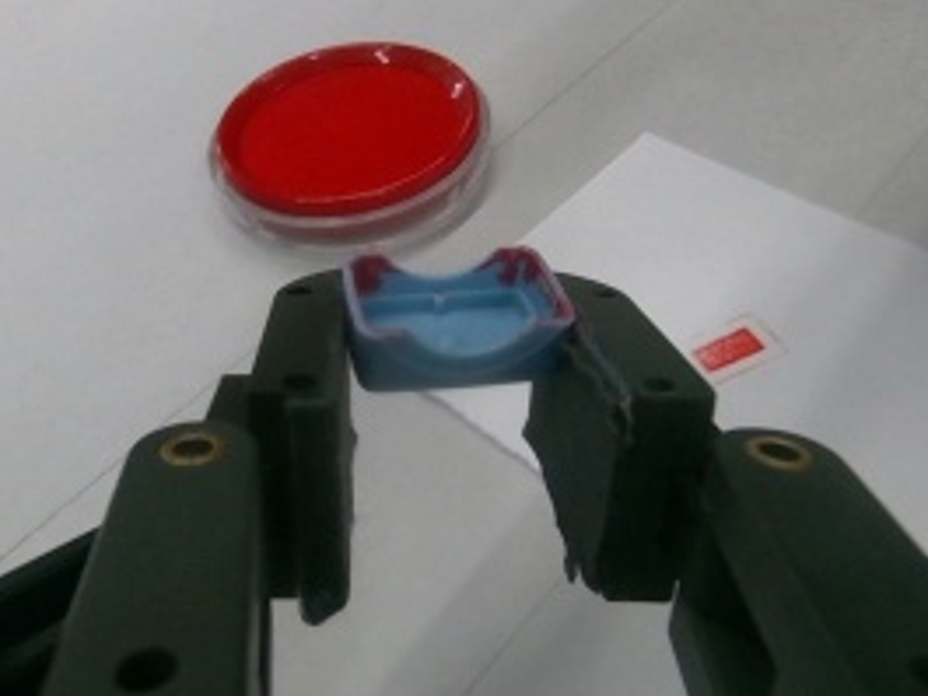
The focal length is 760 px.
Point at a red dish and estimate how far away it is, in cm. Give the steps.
Location: (351, 131)
Edge pixels: (219, 172), (484, 105)
Size in the image = sqrt((484 - 219)**2 + (172 - 105)**2) = 273 px
True size ~ 7.5 cm
Depth = focal length * true size / size in the image = 760 * 7.5 / 273 = 20.9 cm
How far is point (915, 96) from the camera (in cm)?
21.1
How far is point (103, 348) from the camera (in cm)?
19.4
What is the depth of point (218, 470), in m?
0.069
